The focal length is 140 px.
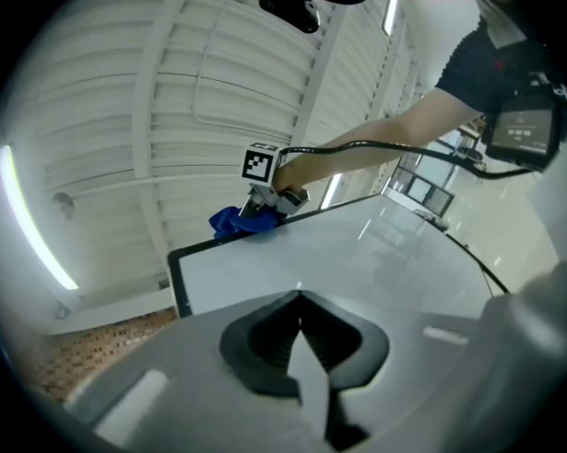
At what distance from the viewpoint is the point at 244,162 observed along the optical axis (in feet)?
0.839

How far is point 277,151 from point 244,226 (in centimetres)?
16.9

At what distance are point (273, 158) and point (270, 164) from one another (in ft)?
0.038

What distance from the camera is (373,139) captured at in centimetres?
21.2

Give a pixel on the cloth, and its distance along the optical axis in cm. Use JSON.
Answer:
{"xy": [240, 220], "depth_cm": 30.7}

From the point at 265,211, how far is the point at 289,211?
0.055 m

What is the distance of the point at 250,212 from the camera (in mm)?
324

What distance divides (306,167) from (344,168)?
7.9cm

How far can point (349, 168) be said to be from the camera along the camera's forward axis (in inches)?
10.18

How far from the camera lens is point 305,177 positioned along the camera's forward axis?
28.5 cm

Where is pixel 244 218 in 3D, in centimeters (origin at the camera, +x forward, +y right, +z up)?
(31.5, -8.9, 1.8)

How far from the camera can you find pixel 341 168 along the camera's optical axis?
0.854 ft

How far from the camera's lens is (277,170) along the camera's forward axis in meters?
0.289

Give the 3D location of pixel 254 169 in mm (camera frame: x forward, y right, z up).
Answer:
(260, -57, 111)

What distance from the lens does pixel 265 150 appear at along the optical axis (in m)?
0.241
